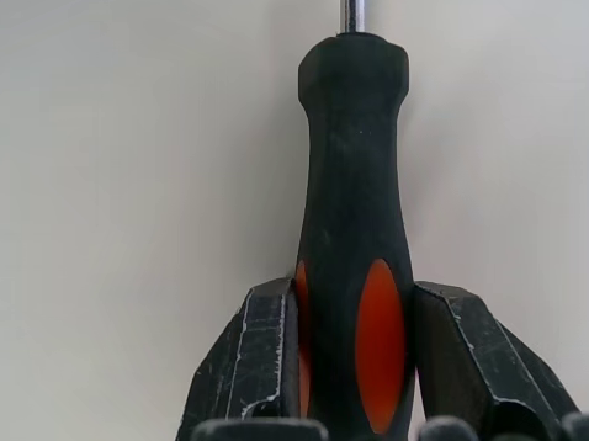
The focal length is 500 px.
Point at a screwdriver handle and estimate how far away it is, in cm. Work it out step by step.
Location: (354, 274)
Endpoints: (299, 243), (405, 241)
Size in pixels = sqrt((405 - 299)^2 + (243 - 241)^2) = 106 px
Real size: about 2.1 cm
Distance from the camera = focal length * real size / size in pixels = 500 * 2.1 / 106 = 9.9 cm
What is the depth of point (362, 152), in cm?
9.8
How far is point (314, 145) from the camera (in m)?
0.102
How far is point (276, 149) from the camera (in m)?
0.103
